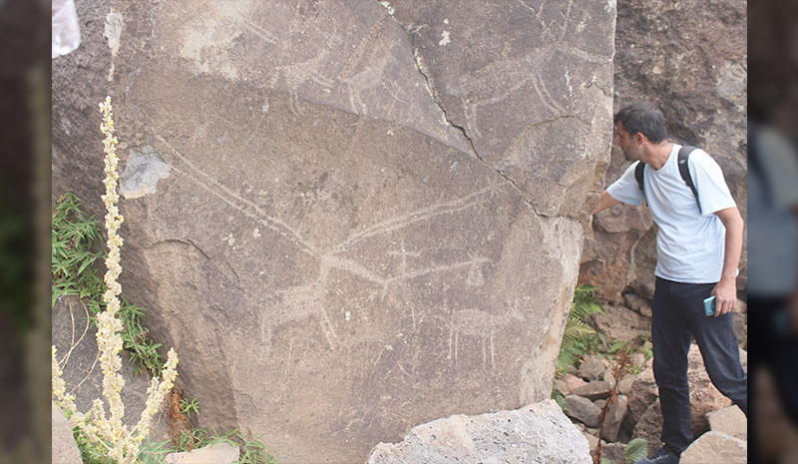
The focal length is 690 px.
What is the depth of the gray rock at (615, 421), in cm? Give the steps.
Edge pixels: (623, 395), (606, 441)
True size: about 26.8 cm
Size in the image = sqrt((623 - 606)^2 + (441 - 395)^2) = 49 px
Distance from the camera = focal length * true size / size in the image = 690 * 26.8 / 49 = 377.4 cm
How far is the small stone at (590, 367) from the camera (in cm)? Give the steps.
Edge pixels: (577, 370), (606, 370)
True size: about 17.5 cm
Size in the image = 606 - 577 = 29 px
Distance from the camera = focal length * true size / size in the image = 690 * 17.5 / 29 = 416.4 cm
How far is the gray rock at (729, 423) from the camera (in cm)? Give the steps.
Edge pixels: (708, 422), (747, 422)
True size: about 19.2 cm
Size in the image = 747 - 708 = 39 px
Distance from the camera = focal length * true size / size in the image = 690 * 19.2 / 39 = 339.7 cm
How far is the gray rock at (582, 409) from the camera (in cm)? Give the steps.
Edge pixels: (564, 400), (599, 419)
True size: about 21.7 cm
Size in the image = sqrt((599 - 564)^2 + (419 - 400)^2) = 40 px
Distance from the camera = focal length * true size / size in the image = 690 * 21.7 / 40 = 374.3 cm
